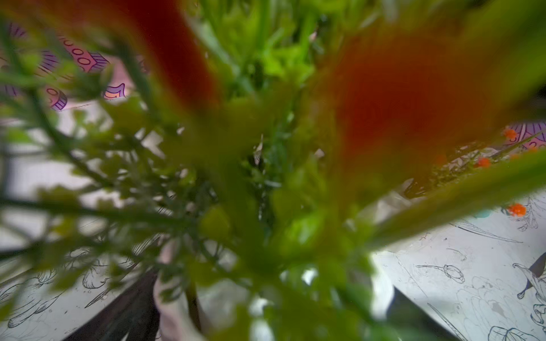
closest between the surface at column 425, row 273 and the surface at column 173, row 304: The surface at column 173, row 304
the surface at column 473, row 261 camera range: 24cm
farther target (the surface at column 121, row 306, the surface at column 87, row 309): The surface at column 87, row 309
